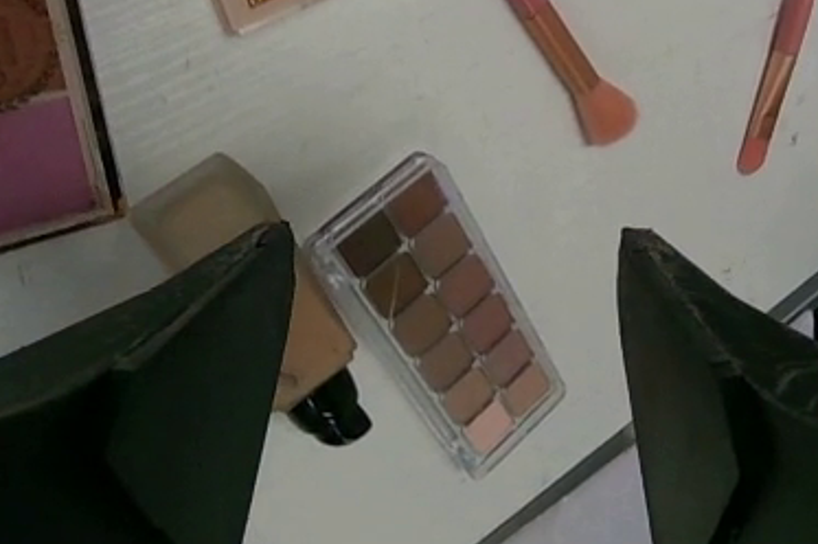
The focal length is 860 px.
Tell me if the brown palette at (x=404, y=257) would slide into a 0.1 m opening without touching the sides. Yes or no? -> Yes
How far apart, point to point, are the slim pink brush at (x=604, y=110) and the brown palette at (x=404, y=257)? -> 0.094 m
